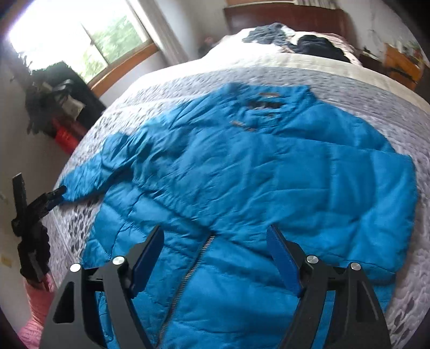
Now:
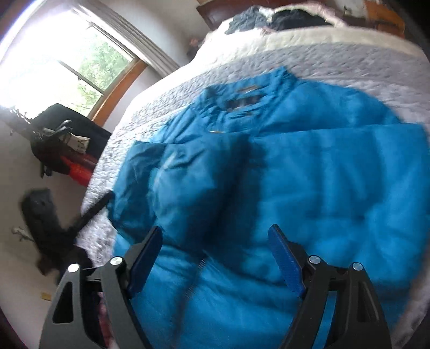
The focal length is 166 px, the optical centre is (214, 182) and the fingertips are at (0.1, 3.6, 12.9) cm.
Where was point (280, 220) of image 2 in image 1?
[292, 207]
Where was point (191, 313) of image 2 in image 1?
[192, 296]
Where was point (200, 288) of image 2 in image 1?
[204, 268]
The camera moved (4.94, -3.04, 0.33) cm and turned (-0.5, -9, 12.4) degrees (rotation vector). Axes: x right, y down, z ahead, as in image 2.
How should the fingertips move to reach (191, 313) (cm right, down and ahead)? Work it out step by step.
Match in image 1: (192, 296)
Lens distortion: too large to triangulate
Depth ≈ 14.1 cm
Right of the camera ≈ -2.5 cm
Down from the camera ≈ 14.7 cm
Offset = (right, down, depth) - fingertips = (-2.5, 14.7, 14.1) - (0.1, 3.6, 12.9) = (-2.6, 11.1, 1.2) cm
Between the fingers? no
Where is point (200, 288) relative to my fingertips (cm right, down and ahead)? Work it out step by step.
Match in image 1: (204, 268)
Lens distortion: too large to triangulate
Depth ≈ 15.6 cm
Right of the camera ≈ -1.5 cm
Down from the camera ≈ 11.8 cm
Offset = (right, down, depth) - fingertips = (-1.5, 11.8, 15.6) - (0.1, 3.6, 12.9) = (-1.6, 8.2, 2.7) cm
Between the fingers? no
